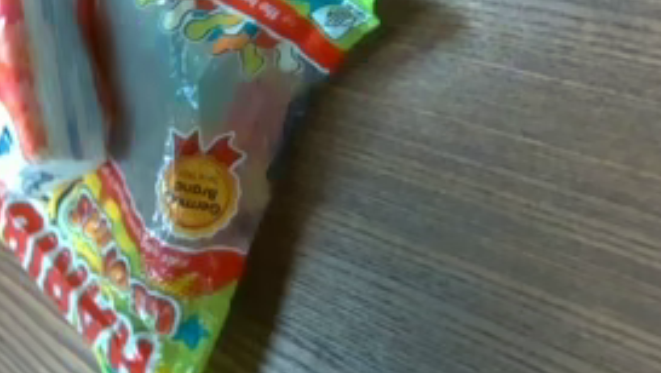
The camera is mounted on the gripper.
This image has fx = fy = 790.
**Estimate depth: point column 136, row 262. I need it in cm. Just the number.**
22.5

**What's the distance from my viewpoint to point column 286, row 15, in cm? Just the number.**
19.7

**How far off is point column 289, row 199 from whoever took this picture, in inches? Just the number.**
9.2

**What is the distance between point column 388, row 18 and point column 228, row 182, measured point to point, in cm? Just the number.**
6.1

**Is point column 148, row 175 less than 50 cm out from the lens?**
Yes

